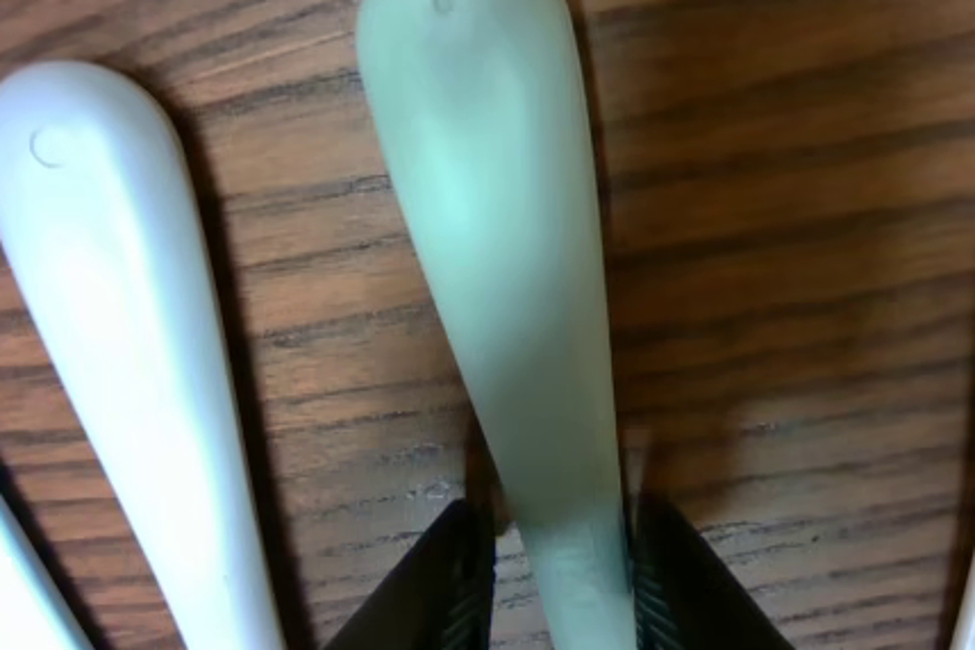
| planar gripper move to the white plastic utensil at (73, 146) | 1.9 in left, then 2.0 in up |
